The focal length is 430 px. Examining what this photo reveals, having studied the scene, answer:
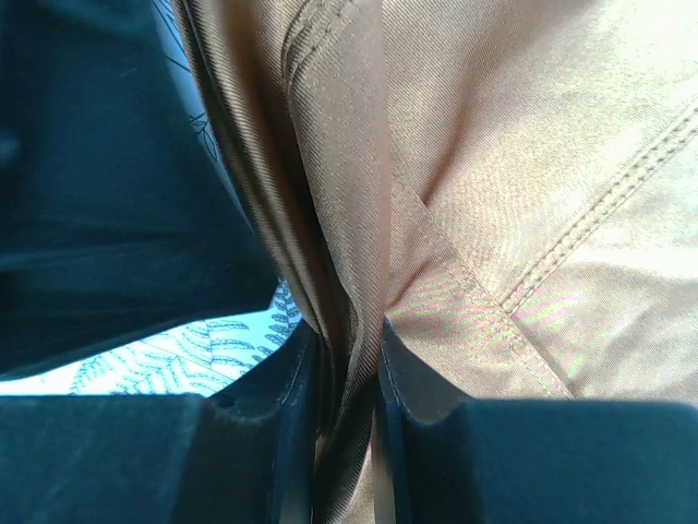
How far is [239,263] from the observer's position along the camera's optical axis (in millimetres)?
149

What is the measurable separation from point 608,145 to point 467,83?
0.055 metres

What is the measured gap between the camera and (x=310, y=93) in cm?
11.2

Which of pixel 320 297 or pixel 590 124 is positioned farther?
pixel 590 124

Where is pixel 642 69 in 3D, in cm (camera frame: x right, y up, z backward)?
(9.7, 6.6, -14.1)

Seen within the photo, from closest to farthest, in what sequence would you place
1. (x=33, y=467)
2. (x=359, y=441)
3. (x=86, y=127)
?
(x=33, y=467) → (x=359, y=441) → (x=86, y=127)

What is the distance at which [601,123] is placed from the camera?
0.146 m

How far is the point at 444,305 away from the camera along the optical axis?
0.505ft

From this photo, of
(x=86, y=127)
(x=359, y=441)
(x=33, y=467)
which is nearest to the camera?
(x=33, y=467)

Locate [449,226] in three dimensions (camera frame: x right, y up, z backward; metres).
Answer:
(0.035, 0.014, -0.149)

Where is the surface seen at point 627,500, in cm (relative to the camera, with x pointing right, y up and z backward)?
(1.9, -1.6, -2.9)

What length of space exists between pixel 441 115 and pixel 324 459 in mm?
110

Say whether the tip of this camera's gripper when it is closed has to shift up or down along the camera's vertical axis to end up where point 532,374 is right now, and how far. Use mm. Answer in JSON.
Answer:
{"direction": "down", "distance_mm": 21}

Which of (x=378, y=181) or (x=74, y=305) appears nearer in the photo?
(x=378, y=181)

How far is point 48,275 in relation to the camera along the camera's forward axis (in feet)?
0.479

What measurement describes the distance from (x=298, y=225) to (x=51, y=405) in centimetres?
9.0

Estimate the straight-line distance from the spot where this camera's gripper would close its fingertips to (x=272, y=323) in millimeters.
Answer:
27

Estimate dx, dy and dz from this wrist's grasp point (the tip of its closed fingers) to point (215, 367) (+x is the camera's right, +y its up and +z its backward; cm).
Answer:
(-4.8, -1.8, -0.7)

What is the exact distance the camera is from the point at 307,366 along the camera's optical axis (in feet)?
0.311

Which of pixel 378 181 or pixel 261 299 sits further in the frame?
pixel 261 299

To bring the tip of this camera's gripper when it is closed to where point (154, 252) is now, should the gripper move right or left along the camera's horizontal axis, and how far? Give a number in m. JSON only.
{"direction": "left", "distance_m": 0.066}

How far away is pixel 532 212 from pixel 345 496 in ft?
0.360

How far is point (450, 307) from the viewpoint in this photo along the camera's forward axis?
154 mm

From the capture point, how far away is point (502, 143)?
0.145 meters

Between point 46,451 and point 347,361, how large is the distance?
9.2 cm

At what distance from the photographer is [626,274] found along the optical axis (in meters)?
0.154

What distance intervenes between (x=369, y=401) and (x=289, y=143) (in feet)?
0.243
